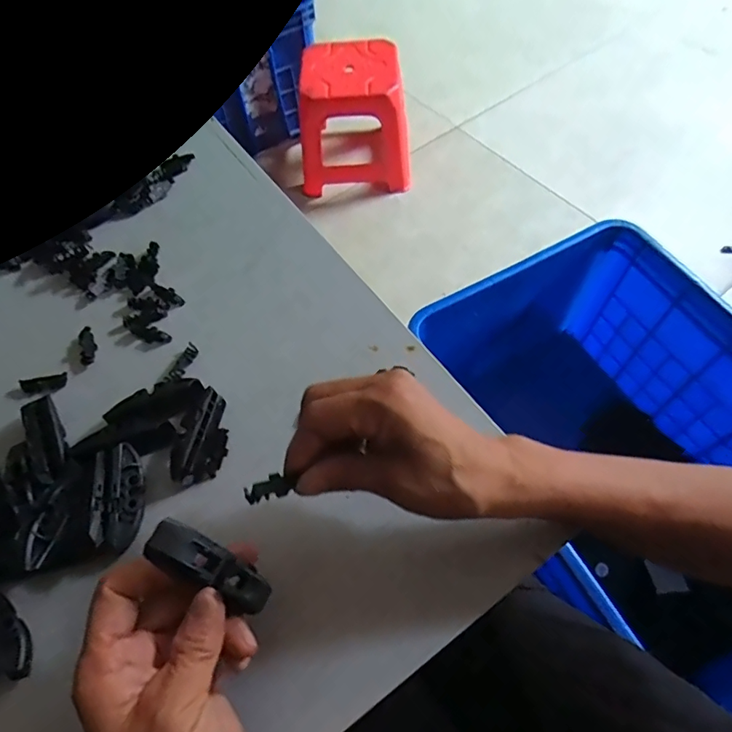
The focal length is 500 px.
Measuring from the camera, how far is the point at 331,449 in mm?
256

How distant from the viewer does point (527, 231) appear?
119.6cm

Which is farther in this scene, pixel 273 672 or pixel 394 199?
pixel 394 199

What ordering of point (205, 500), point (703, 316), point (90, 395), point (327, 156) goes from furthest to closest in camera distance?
point (327, 156), point (703, 316), point (90, 395), point (205, 500)

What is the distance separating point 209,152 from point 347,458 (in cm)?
41.9

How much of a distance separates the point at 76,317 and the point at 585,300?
82.1cm

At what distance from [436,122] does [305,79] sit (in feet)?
1.574

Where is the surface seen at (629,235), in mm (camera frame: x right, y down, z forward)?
(407, -202, 772)

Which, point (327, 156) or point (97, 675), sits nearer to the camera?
point (97, 675)

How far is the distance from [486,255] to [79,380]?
988 millimetres

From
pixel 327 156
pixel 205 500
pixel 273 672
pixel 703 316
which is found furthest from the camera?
pixel 327 156

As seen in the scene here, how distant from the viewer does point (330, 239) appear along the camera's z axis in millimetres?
1182

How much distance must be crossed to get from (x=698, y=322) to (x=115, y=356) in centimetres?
76.4

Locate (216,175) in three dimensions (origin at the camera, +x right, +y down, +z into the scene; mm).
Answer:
(-153, -195, 511)

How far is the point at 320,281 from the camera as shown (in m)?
0.418

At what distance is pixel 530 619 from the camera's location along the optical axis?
36.8cm

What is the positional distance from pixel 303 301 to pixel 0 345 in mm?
262

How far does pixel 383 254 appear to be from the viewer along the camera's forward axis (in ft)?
3.912

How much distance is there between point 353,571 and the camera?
1.111 feet

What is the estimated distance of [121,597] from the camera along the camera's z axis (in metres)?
0.238

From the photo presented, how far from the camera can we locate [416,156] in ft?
4.354

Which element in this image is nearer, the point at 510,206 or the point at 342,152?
the point at 510,206

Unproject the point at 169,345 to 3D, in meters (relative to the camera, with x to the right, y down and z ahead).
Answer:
(-0.160, -0.016, 0.408)
